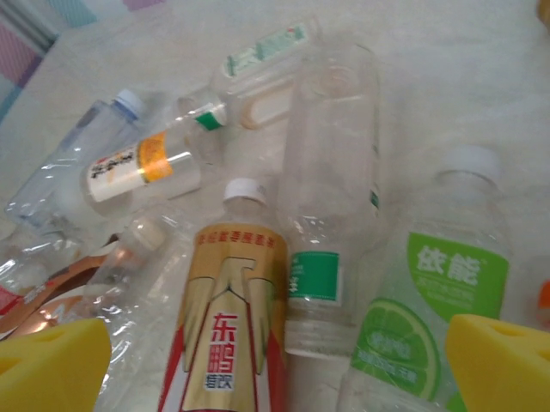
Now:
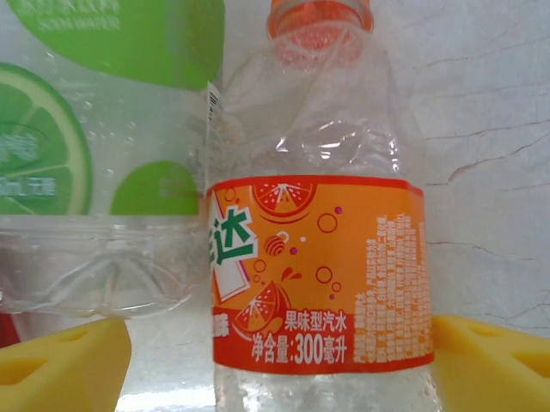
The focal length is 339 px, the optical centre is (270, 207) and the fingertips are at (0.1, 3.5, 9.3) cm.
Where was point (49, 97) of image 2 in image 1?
[424, 331]
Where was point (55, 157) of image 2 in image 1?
[419, 362]
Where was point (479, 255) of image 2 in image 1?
out of view
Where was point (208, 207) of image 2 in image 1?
out of view
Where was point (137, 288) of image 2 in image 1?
out of view
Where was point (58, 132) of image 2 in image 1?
[425, 350]
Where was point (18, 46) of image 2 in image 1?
[412, 299]
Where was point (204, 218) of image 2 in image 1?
out of view
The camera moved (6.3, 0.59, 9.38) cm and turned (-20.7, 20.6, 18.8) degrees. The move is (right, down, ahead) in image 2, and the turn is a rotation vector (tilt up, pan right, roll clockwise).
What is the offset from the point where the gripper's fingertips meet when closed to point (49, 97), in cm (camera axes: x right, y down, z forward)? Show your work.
Match in image 1: (424, 331)
Lens distortion: small
Corrected for the turn = (424, 331) rotated by (20.7, -20.6, -18.8) degrees = (299, 169)
Disparity in x = 299 − 49 = 250 px
Pixels from centre = 299 − 270 = 29 px
Depth = (focal length × move right − pixels from centre × move ahead) / disparity = (339 × 6.3 − 29 × 9.38) / 250 = (2135.7 − 272.02) / 250 = 1863.68 / 250 = 7.5 cm
Right of the camera = (x − centre x) × depth / focal length = (49 − 270) × 7.5 / 339 = -4.9 cm
Down from the camera = (y − centre y) × depth / focal length = (97 − 207) × 7.5 / 339 = -2.4 cm
Offset = (right, down, depth) − fingertips = (-4.9, -2.4, 7.5) − (0.1, 3.5, 9.3) = (-5.0, -5.9, -1.8) cm
Is that point where the fingertips would close? no
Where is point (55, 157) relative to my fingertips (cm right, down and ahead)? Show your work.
Match in image 1: (419, 362)
Lens distortion: small
Corrected for the turn = (419, 362) rotated by (20.7, -20.6, -18.8) degrees = (300, 195)
Disparity in x = 300 − 55 = 245 px
Pixels from centre = 300 − 270 = 30 px
Depth = (focal length × move right − pixels from centre × move ahead) / disparity = (339 × 6.3 − 30 × 9.38) / 245 = (2135.7 − 281.4) / 245 = 1854.3 / 245 = 7.6 cm
Right of the camera = (x − centre x) × depth / focal length = (55 − 270) × 7.6 / 339 = -4.8 cm
Down from the camera = (y − centre y) × depth / focal length = (157 − 207) × 7.6 / 339 = -1.1 cm
Offset = (right, down, depth) − fingertips = (-4.8, -1.1, 7.6) − (0.1, 3.5, 9.3) = (-4.9, -4.6, -1.7) cm
Is that point where the fingertips would close? no
